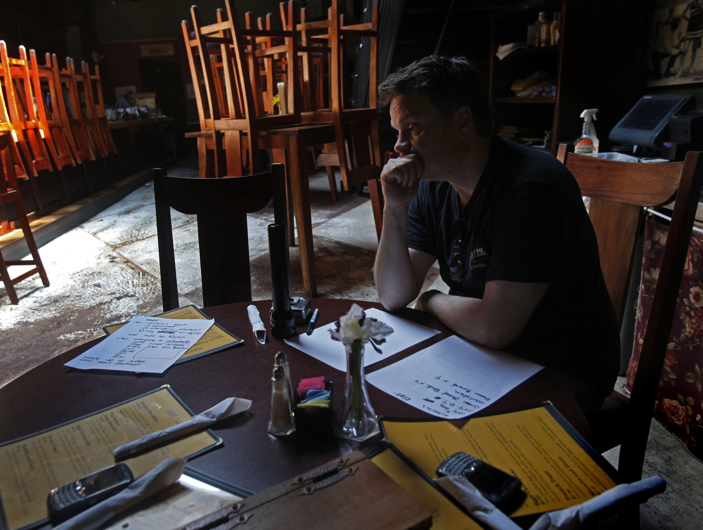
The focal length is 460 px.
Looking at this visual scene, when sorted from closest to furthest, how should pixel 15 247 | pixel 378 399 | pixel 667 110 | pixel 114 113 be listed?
1. pixel 378 399
2. pixel 667 110
3. pixel 15 247
4. pixel 114 113

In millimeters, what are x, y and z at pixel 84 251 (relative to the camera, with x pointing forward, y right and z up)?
(3902, -2249, 110)

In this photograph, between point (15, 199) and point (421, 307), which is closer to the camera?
point (421, 307)

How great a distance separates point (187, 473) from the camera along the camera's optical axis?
1.99 ft

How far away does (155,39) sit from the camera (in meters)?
10.3

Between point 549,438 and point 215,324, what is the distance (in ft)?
2.37

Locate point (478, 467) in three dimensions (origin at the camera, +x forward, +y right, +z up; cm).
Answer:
(58, 16, -25)

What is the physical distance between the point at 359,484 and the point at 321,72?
4.90 metres

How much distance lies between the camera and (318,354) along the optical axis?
0.92 meters

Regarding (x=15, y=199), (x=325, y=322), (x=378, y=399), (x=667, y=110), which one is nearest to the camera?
(x=378, y=399)

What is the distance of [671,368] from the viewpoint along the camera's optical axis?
1.56m

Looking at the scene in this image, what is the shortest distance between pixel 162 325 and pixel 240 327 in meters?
0.19

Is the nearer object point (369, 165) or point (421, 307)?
point (421, 307)

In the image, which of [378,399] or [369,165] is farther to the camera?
[369,165]

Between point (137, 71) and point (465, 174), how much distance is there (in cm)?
1144

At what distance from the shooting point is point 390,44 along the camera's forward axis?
4.23 metres

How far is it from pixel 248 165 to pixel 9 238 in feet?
7.54

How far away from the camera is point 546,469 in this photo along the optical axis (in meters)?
0.61

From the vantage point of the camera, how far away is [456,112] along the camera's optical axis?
1135 mm

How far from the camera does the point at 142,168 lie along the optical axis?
7762mm

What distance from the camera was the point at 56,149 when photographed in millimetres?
5242

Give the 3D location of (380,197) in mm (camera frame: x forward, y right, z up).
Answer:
(3412, 214, 496)

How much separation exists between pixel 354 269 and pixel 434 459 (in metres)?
2.61
